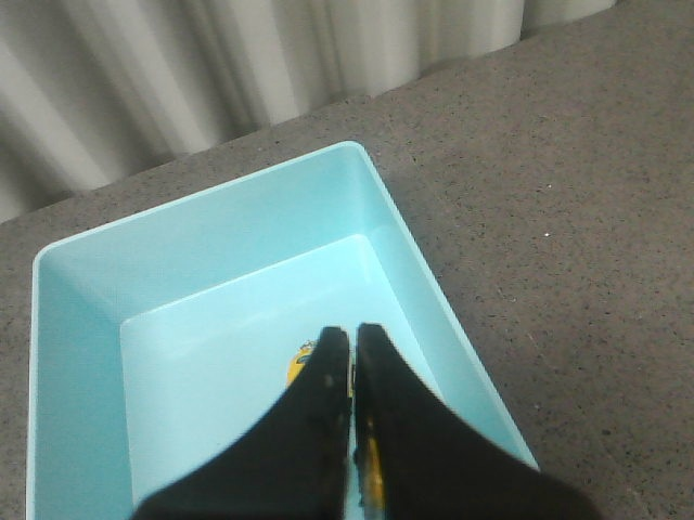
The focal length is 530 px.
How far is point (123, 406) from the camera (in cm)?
38.8
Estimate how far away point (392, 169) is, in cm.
50.4
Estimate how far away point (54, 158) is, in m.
0.520
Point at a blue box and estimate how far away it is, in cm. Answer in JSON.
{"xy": [175, 311], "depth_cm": 43.5}
